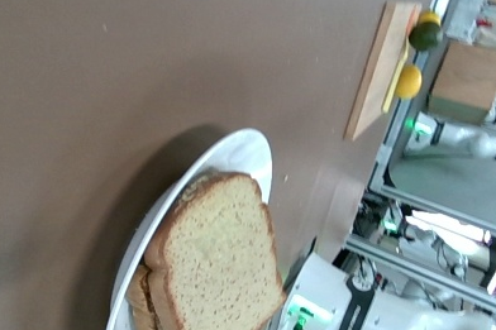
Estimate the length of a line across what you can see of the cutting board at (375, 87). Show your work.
Physical size ≈ 24.8 cm
Endpoints: (361, 133), (403, 3)
Size in the image = sqrt((403 - 361)^2 + (133 - 3)^2) = 137 px
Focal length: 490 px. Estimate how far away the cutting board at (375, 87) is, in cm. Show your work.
Depth = focal length * physical size / size in the image = 490 * 24.8 / 137 = 88.7 cm
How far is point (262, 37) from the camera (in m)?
0.40
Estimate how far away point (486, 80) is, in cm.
273.0
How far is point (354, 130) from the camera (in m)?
0.89
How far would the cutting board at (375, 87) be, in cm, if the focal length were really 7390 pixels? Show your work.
Depth = focal length * physical size / size in the image = 7390 * 24.8 / 137 = 1337.8 cm
